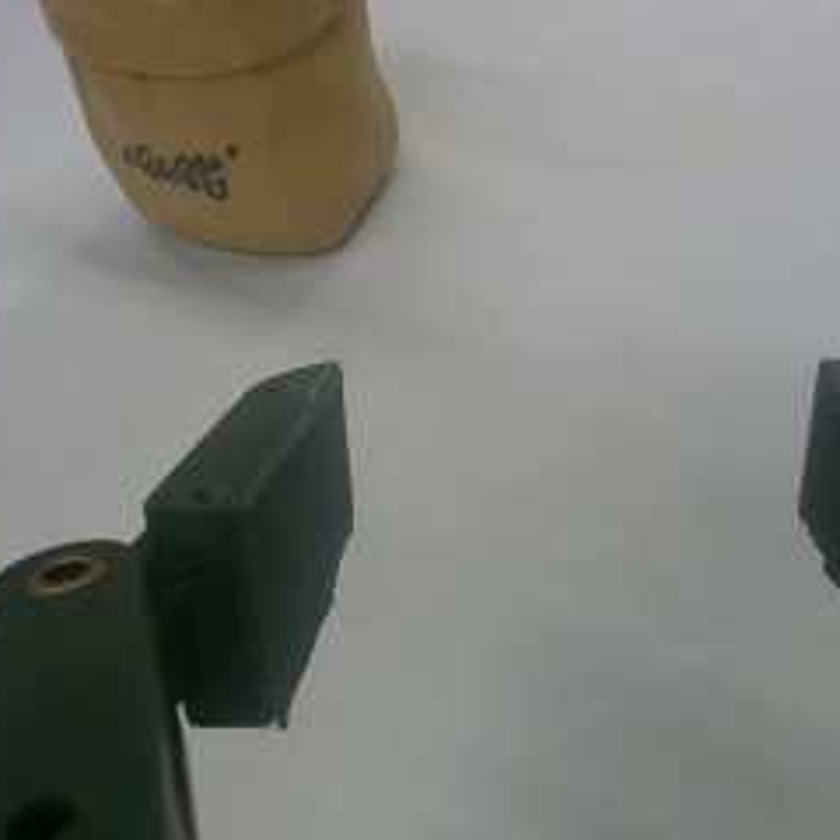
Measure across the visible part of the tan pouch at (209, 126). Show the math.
True span ≈ 8.2 cm
Endpoints: (89, 126), (397, 126)
Span in pixels = 397 − 89 = 308 px
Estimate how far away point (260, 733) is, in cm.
14.6
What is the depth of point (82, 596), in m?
0.064
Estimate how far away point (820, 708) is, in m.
0.141
